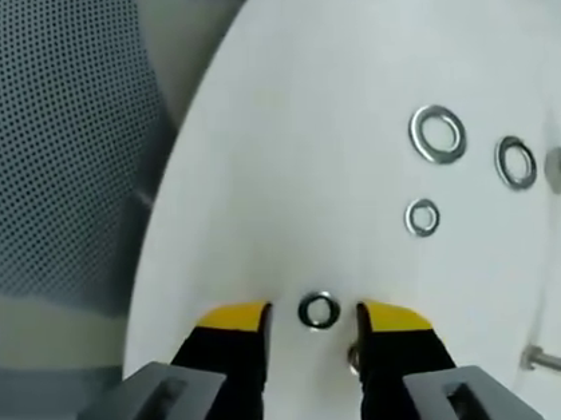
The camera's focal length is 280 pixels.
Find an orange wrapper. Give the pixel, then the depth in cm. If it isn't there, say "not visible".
not visible
Give me the depth of point (502, 181). (in cm) Number only.
13
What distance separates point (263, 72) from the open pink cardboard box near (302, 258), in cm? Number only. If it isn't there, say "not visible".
not visible
